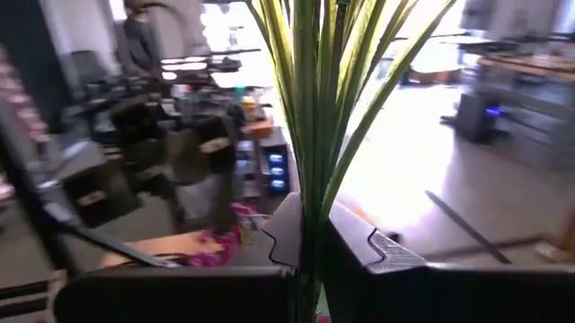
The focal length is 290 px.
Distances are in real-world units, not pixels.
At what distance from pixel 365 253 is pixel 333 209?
0.085 ft

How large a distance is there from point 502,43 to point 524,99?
2.699ft

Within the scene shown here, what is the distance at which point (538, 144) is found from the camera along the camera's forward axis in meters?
2.824

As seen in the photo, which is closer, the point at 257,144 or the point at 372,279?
the point at 372,279

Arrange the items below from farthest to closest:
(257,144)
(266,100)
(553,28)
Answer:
1. (553,28)
2. (266,100)
3. (257,144)

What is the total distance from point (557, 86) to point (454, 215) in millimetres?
1736

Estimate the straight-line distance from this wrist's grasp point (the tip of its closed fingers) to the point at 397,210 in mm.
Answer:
2333

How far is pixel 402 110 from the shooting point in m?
4.256

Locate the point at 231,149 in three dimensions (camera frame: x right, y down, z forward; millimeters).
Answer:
(-64, -11, 338)

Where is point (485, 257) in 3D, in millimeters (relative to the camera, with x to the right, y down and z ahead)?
(1227, 607, 1776)

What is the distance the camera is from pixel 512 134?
3088 millimetres

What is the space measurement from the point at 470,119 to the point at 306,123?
12.171 ft

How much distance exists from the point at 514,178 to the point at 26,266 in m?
3.934

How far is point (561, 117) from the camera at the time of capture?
2.547 metres

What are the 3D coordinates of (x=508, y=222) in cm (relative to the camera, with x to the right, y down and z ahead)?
(156.8, 45.6, 203.9)

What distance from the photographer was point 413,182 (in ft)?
8.468

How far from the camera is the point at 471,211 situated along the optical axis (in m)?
2.177

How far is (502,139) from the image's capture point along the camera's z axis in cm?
310.6

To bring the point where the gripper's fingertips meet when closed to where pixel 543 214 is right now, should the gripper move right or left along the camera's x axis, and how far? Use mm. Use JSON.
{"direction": "right", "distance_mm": 1842}

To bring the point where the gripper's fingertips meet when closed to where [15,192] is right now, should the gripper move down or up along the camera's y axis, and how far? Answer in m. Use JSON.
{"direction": "down", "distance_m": 0.045}

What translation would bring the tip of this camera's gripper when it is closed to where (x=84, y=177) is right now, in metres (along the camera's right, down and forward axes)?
(-0.213, 0.000, 0.182)

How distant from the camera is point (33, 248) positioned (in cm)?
223.5

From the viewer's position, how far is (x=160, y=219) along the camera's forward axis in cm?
232.3

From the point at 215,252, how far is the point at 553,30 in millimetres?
3931

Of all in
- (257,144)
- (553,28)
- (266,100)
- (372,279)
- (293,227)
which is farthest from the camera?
(553,28)

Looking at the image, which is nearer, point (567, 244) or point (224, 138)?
point (224, 138)

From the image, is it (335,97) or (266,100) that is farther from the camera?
(266,100)
